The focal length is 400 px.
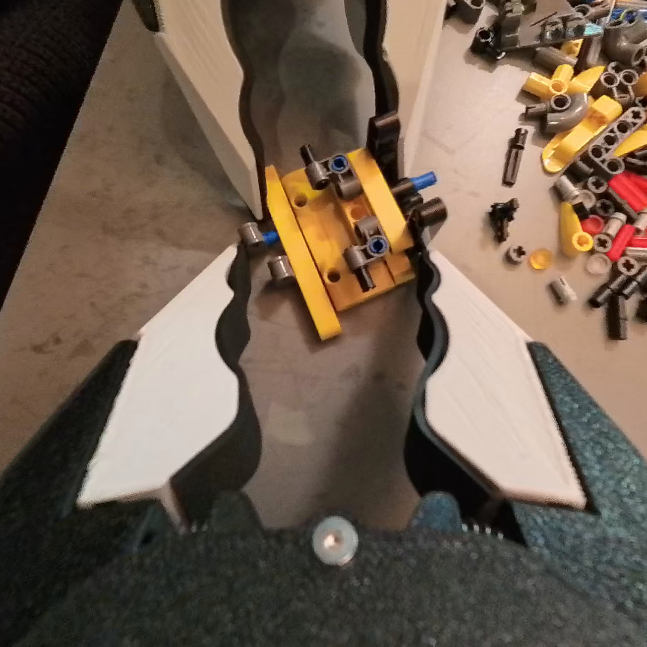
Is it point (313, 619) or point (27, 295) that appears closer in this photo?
point (313, 619)

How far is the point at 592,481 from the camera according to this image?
0.064 meters

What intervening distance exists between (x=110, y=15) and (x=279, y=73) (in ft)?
0.290

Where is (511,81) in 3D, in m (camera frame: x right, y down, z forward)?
(0.082, -0.106, 0.160)

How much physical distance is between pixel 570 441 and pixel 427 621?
0.040m

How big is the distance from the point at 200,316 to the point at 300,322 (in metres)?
0.056

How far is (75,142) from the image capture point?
0.164 metres

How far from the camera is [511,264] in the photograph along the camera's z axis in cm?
15.0

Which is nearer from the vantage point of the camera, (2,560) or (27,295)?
(2,560)

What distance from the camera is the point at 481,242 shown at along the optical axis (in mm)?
152

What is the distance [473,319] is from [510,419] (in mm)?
30

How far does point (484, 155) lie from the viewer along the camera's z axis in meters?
0.156

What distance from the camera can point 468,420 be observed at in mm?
74

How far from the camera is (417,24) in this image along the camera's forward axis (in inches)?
4.40

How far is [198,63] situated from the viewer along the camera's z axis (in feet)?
0.369

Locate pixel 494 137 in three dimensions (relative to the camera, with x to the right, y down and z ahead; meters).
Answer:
(0.072, -0.079, 0.157)

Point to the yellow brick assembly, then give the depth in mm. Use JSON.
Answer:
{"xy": [338, 230], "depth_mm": 146}
